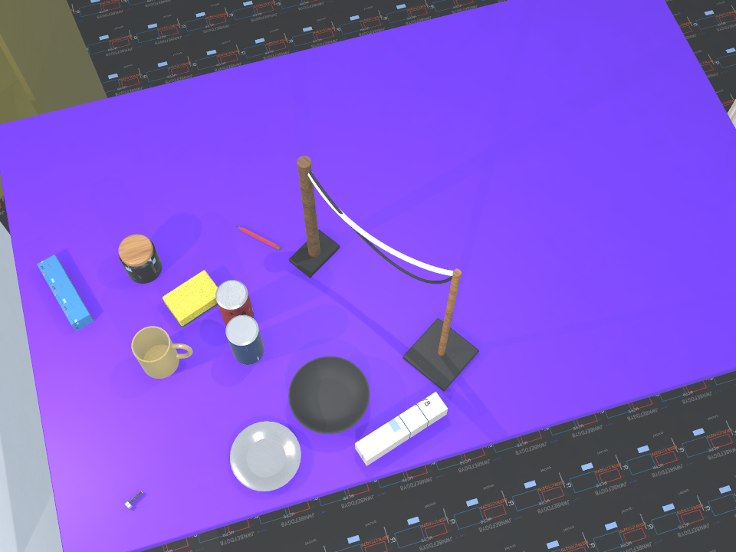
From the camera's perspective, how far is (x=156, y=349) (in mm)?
2018

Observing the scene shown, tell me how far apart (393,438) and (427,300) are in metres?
0.328

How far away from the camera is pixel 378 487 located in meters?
2.701

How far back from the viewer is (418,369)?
1991mm

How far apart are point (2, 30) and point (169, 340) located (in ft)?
2.744

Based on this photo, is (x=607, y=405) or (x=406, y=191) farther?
(x=406, y=191)

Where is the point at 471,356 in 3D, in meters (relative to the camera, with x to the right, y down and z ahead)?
(0.217, 0.167, 1.999)

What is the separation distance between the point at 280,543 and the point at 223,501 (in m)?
0.805

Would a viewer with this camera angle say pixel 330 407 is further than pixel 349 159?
No

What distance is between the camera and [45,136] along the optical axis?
224.4 centimetres

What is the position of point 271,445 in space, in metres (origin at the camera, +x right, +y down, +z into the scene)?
(-0.194, 0.341, 1.931)

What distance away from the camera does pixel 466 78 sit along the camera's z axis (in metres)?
2.314

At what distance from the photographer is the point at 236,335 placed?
190.4 centimetres

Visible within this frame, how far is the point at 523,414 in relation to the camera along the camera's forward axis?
6.437 feet

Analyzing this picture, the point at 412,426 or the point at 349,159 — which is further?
the point at 349,159

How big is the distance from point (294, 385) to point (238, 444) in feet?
0.531

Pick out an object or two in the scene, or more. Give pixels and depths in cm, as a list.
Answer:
- pencil [260, 238]: 212.3 cm
- box [401, 428]: 190.4 cm

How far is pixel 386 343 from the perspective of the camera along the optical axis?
2027 mm
